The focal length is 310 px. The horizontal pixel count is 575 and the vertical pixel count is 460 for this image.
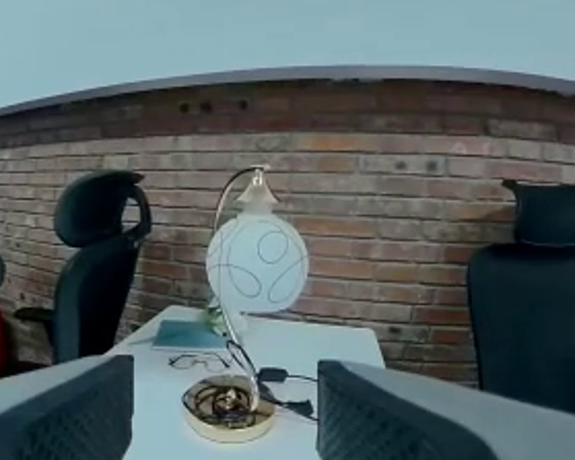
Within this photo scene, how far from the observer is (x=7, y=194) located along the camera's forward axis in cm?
104.1

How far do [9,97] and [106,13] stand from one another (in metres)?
0.535

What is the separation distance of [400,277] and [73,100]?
119.3 cm

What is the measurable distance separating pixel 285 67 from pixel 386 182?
0.408m

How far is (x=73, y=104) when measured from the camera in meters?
0.944

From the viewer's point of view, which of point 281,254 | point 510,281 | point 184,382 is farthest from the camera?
point 510,281

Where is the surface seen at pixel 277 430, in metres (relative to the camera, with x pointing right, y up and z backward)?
(-0.007, -0.321, -0.461)

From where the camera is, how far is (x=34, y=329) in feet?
3.580

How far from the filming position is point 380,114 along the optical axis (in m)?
0.833

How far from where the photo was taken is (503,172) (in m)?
0.810

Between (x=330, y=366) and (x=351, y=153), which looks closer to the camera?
(x=330, y=366)

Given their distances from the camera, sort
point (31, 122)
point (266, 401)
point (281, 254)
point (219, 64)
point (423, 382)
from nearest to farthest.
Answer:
point (423, 382)
point (281, 254)
point (266, 401)
point (219, 64)
point (31, 122)

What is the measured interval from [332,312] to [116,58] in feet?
3.281

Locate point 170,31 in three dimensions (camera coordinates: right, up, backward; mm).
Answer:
(-314, 561, -735)

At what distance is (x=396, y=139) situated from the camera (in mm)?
837

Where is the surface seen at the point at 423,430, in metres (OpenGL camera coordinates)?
(0.030, -0.042, -0.060)

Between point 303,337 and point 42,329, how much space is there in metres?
1.151

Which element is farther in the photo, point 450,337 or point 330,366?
point 450,337

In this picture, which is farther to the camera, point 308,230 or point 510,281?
point 308,230

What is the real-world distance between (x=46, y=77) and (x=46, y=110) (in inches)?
8.55

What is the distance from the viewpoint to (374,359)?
0.697 meters

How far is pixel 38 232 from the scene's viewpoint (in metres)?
1.030

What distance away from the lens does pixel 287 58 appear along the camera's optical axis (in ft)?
2.338
